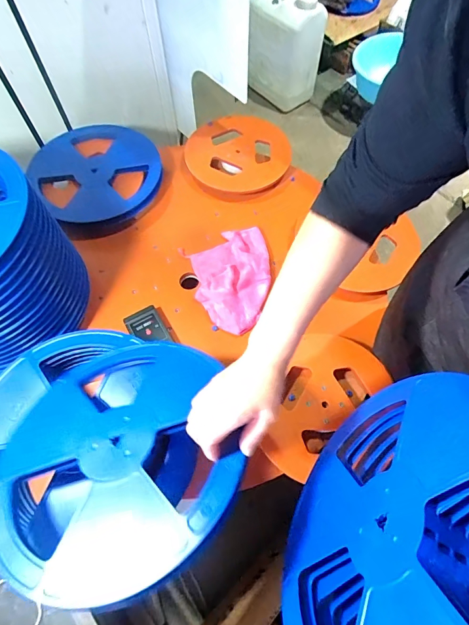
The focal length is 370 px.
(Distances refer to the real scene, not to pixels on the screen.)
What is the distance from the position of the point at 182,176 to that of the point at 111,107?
42.0 centimetres

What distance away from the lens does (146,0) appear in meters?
0.801

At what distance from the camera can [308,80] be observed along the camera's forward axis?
5.294 feet

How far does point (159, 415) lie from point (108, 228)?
0.536m

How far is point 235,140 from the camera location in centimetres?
94.1

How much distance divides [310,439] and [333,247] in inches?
16.39

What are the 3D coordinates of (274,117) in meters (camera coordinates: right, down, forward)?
(0.182, -0.881, 1.666)

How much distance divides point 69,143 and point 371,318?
32.54 inches

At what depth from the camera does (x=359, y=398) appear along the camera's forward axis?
0.705 meters

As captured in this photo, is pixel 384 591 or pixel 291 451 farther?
pixel 291 451

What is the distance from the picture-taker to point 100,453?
45.5cm

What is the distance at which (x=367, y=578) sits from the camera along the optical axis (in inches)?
13.04

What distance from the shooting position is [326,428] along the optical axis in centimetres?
65.4

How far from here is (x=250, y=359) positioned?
0.430m

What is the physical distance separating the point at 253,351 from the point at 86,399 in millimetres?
262

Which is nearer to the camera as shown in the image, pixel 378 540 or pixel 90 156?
pixel 378 540

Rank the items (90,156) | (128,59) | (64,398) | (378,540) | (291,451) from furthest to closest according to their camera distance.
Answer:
(128,59)
(90,156)
(291,451)
(64,398)
(378,540)

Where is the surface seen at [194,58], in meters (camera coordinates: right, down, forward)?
(-0.112, -0.709, 1.028)

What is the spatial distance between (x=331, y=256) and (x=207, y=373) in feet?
0.801

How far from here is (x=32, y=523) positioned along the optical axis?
46.7 centimetres

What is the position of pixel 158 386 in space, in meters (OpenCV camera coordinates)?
(-0.105, 0.102, 0.512)

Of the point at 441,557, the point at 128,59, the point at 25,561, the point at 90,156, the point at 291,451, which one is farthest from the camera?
the point at 128,59

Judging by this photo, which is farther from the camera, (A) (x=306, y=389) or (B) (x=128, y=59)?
(B) (x=128, y=59)
